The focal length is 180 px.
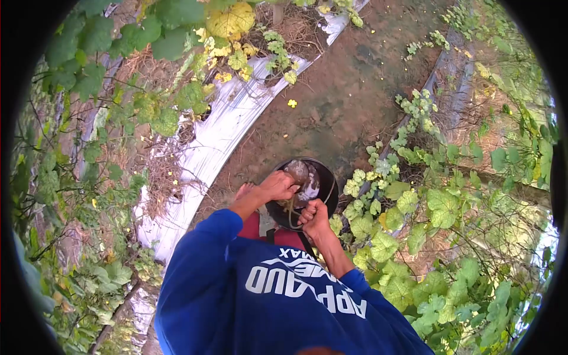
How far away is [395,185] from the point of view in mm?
1106

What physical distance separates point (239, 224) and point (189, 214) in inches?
36.72

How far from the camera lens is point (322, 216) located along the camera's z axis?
19.44 inches

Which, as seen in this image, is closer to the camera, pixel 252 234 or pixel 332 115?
pixel 252 234

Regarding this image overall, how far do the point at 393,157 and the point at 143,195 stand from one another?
1.864 meters

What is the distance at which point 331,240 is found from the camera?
462mm

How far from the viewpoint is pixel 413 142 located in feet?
3.718

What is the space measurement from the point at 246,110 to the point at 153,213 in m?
1.021

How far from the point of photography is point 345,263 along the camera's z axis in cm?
41.5

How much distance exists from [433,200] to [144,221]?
1.854m

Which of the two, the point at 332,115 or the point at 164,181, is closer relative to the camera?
the point at 164,181

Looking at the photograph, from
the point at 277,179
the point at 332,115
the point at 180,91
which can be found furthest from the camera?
the point at 332,115

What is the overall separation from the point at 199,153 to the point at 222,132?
7.84 inches

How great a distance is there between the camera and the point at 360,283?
1.218 feet

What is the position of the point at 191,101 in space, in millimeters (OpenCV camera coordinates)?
(-440, -383, 676)

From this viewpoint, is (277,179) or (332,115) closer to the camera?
(277,179)

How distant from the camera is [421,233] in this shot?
0.731 meters

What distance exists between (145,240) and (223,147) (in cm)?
104.8

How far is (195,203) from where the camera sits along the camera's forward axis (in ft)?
3.773

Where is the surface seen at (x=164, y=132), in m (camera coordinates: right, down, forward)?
(-0.499, -0.214, 0.585)

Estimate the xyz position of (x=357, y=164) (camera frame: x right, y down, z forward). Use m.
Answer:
(0.498, -0.150, 1.239)

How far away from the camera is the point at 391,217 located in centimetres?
93.4

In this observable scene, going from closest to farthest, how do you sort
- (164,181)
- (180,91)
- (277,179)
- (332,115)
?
1. (277,179)
2. (180,91)
3. (164,181)
4. (332,115)
